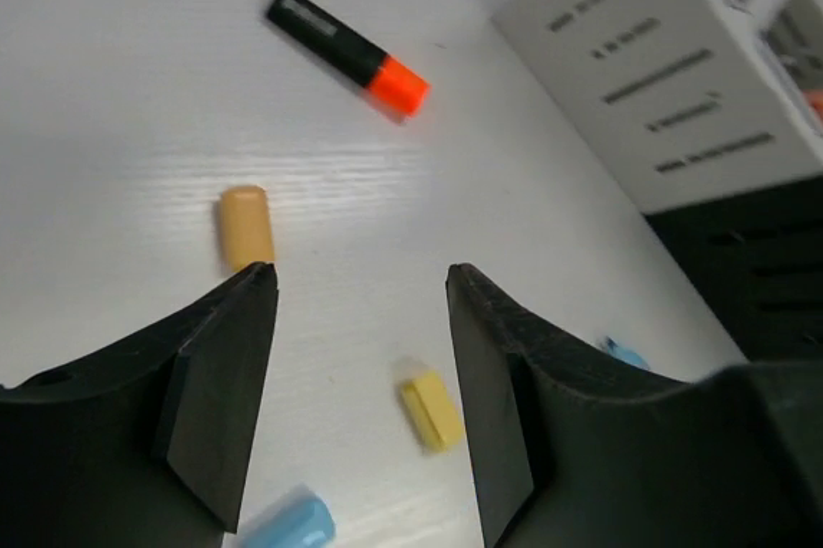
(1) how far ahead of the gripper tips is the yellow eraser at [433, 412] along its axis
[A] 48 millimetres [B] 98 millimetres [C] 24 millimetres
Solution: C
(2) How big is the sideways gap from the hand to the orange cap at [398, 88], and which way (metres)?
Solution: Right 0.016 metres.
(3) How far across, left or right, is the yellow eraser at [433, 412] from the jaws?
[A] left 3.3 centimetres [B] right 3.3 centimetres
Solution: B
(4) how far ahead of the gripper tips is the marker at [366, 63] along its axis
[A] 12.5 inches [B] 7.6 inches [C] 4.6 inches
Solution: B
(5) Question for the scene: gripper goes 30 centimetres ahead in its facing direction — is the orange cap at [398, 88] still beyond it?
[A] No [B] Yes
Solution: A
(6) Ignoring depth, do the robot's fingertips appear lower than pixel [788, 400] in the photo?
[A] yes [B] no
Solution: B
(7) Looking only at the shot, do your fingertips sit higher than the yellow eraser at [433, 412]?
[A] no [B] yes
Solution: B
